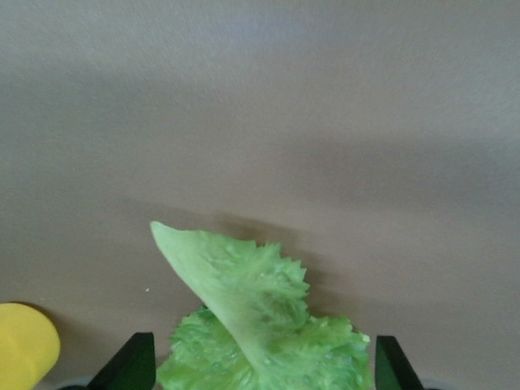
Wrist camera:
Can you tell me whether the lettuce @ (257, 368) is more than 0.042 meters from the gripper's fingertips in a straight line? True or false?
False.
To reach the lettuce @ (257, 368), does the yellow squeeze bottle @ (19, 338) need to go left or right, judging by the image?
Right.
